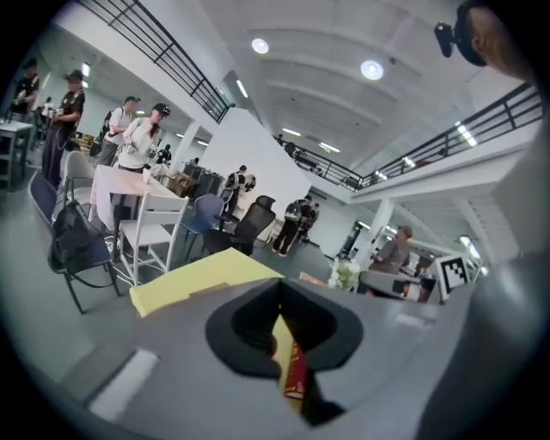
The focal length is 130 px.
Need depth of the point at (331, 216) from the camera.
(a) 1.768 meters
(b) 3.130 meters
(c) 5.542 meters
c
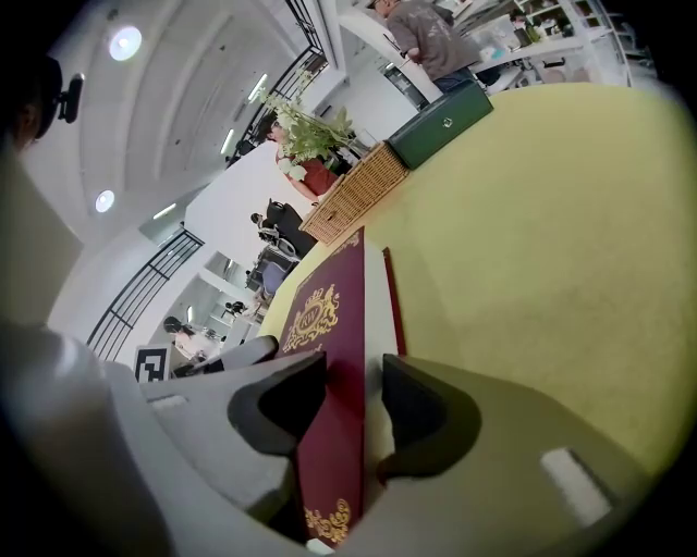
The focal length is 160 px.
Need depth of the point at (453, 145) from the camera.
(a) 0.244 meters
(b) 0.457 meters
a
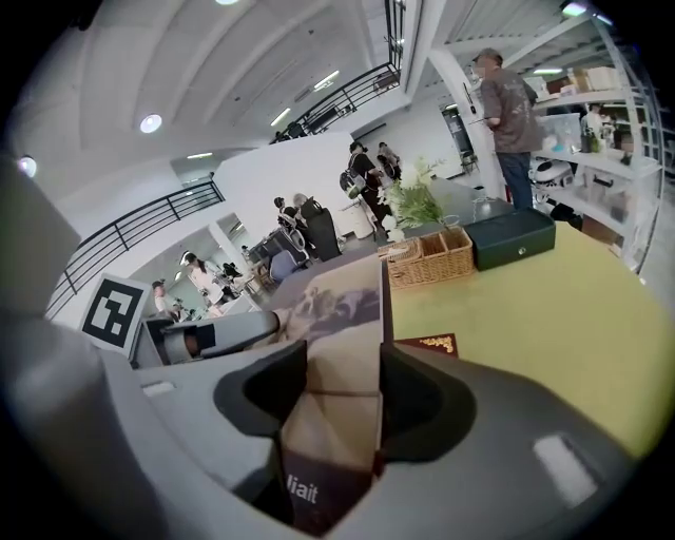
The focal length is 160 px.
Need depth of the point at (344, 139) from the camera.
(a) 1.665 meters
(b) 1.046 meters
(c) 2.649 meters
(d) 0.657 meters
c
